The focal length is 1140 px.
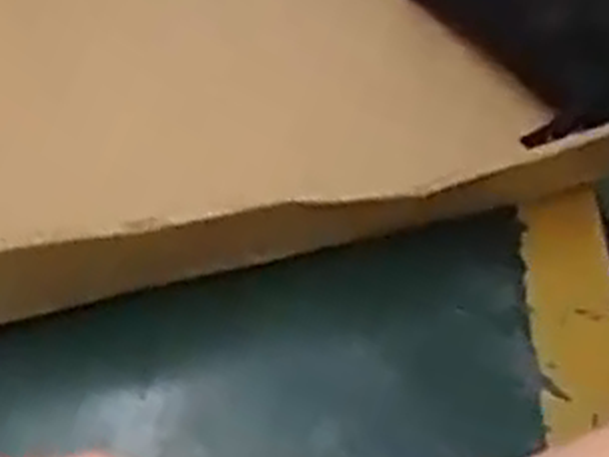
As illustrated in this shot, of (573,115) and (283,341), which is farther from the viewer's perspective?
(573,115)

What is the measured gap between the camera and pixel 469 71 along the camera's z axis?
1.940ft

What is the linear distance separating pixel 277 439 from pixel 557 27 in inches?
10.11

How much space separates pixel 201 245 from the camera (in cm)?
43.9

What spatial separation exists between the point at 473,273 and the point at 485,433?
8.0 cm

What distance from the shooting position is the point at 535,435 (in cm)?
44.5

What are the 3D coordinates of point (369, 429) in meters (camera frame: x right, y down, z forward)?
(0.024, 0.076, 0.433)

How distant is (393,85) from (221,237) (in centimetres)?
20.6

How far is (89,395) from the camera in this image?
42.8 cm

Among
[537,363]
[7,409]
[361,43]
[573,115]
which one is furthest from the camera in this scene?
[361,43]

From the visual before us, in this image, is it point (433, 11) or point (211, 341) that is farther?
point (433, 11)

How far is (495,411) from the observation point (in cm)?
45.1

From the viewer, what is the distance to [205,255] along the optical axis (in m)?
0.45

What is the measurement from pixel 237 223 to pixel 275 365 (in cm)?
5.7

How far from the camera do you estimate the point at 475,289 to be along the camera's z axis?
19.24 inches

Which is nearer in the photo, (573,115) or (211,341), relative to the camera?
(211,341)

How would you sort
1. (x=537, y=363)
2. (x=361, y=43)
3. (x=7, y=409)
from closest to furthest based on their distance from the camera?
(x=7, y=409), (x=537, y=363), (x=361, y=43)

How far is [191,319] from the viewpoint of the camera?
444mm

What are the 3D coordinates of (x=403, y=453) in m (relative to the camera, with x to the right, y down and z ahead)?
(0.037, 0.084, 0.430)

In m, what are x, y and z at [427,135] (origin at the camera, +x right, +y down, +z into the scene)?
(0.066, -0.050, 0.618)

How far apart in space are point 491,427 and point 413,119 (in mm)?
221

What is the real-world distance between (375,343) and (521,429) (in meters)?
0.07

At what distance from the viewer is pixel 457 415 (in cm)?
44.6
